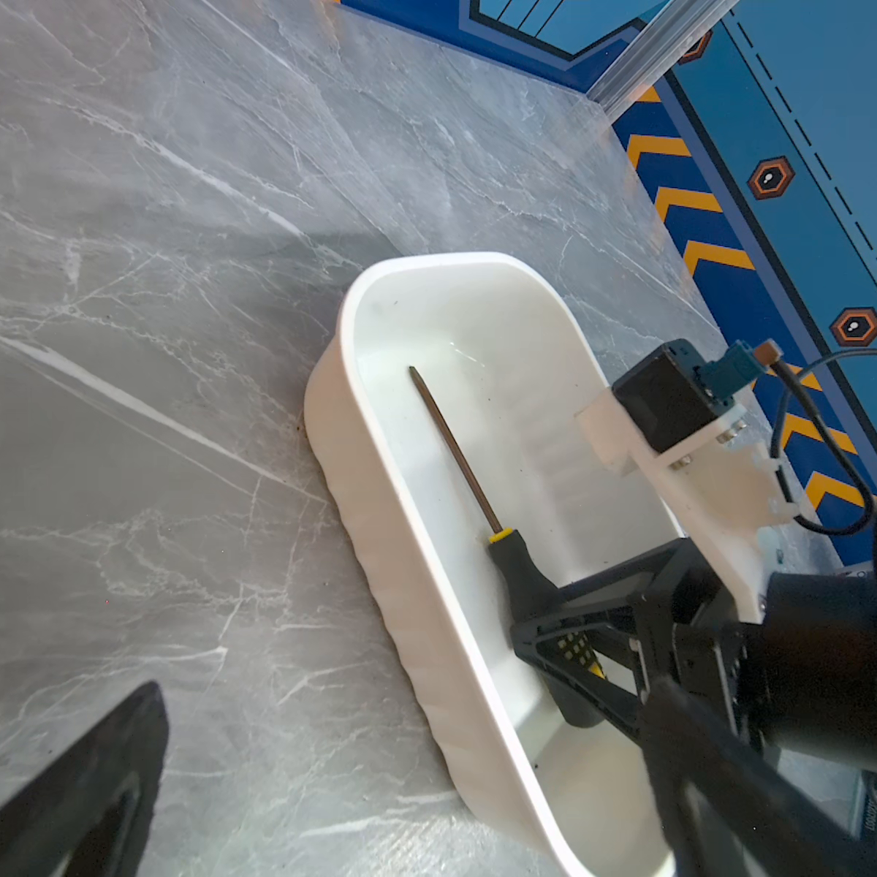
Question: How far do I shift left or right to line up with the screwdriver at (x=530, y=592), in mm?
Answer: right 63

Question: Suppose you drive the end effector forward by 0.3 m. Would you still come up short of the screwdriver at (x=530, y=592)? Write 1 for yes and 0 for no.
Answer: 0

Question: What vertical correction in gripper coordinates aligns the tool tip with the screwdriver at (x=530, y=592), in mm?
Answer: down 92

